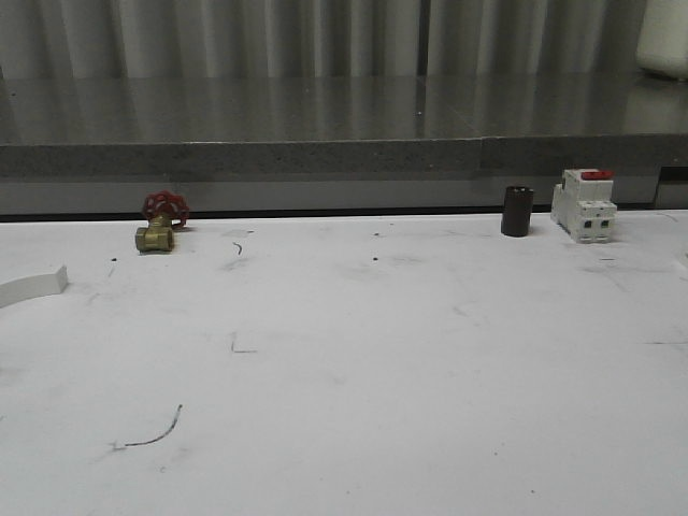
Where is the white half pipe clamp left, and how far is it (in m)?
(13, 291), 0.469 m
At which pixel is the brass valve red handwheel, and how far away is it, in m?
(167, 213), 0.602 m
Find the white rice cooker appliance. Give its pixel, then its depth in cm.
(662, 45), 101.3 cm
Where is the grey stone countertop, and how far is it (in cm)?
(53, 128), 128.2 cm
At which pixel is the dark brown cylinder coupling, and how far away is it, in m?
(516, 213), 0.578 m
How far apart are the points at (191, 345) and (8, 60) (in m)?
1.155
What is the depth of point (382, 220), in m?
0.648
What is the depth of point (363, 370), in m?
0.381
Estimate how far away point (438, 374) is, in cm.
37.5
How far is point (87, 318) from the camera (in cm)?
45.2
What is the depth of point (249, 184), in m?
0.651
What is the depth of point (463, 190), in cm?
65.6
